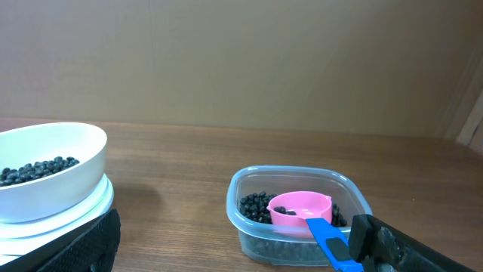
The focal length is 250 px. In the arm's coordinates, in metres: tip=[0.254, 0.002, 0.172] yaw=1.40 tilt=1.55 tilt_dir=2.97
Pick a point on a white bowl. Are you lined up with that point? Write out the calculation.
White bowl: pixel (34, 199)
Where the gripper would land if lowered straight down: below the picture
Error right in the picture: about -0.212 m
Error up in the picture: about 0.129 m
Picture right, in the arm's axes = (cos(yaw), sin(yaw)) = (cos(1.40), sin(1.40)) = (0.170, 0.985)
Picture up, in the arm's axes = (-sin(yaw), cos(yaw)) = (-0.985, 0.170)
Move = error right * picture right + error up * picture up = -0.212 * (0.170, 0.985) + 0.129 * (-0.985, 0.170) = (-0.163, -0.187) m
Goal = tip + move = (0.254, 0.002) + (-0.163, -0.187) = (0.091, -0.185) m
Distance to move = sqrt((-0.163)^2 + (-0.187)^2) = 0.248 m
Lined up (within 0.02 m)? 0.248 >= 0.02, so no
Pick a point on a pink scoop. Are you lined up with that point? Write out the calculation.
Pink scoop: pixel (311, 204)
Where the gripper would land if lowered straight down: below the picture
Error right in the picture: about 0.099 m
Error up in the picture: about 0.179 m
Picture right, in the arm's axes = (cos(yaw), sin(yaw)) = (cos(1.40), sin(1.40)) = (0.170, 0.985)
Picture up, in the arm's axes = (-sin(yaw), cos(yaw)) = (-0.985, 0.170)
Move = error right * picture right + error up * picture up = 0.099 * (0.170, 0.985) + 0.179 * (-0.985, 0.170) = (-0.159, 0.128) m
Goal = tip + move = (0.254, 0.002) + (-0.159, 0.128) = (0.095, 0.130) m
Distance to move = sqrt((-0.159)^2 + 0.128^2) = 0.204 m
Lined up (within 0.02 m)? 0.204 >= 0.02, so no
